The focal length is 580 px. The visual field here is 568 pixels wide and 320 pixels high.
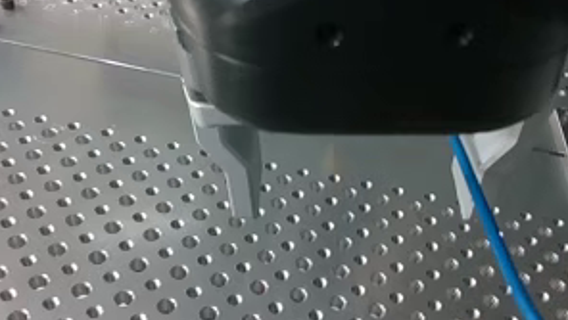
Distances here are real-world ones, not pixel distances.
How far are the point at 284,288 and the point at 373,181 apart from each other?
0.100 m

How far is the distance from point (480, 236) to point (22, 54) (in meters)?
0.321

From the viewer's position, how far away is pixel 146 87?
1.306 ft

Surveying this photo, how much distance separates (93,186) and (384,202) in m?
0.167

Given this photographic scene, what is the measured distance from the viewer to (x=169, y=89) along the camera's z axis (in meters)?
0.399

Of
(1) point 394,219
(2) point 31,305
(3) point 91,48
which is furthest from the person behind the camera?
(3) point 91,48

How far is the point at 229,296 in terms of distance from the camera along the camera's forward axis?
0.933ft

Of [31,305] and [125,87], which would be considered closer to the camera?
[31,305]

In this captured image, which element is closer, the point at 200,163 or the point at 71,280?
the point at 71,280

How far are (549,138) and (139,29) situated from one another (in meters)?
0.313

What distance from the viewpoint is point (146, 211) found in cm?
31.7

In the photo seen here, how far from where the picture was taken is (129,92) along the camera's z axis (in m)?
0.391

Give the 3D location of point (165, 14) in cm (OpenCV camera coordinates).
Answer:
(-9.2, -11.5, 47.0)

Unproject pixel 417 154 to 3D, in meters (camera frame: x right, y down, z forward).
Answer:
(0.088, -0.004, 0.381)

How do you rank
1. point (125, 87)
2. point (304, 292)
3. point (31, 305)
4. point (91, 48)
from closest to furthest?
point (31, 305) → point (304, 292) → point (125, 87) → point (91, 48)

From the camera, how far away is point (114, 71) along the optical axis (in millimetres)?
405

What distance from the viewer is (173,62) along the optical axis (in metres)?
0.423

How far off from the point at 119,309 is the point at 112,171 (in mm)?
92

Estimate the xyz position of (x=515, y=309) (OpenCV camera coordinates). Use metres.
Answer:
(0.121, 0.078, 0.297)

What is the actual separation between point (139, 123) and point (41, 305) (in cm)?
13.5

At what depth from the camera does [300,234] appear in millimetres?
318

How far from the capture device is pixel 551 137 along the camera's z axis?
1.360 ft

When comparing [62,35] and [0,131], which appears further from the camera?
[62,35]
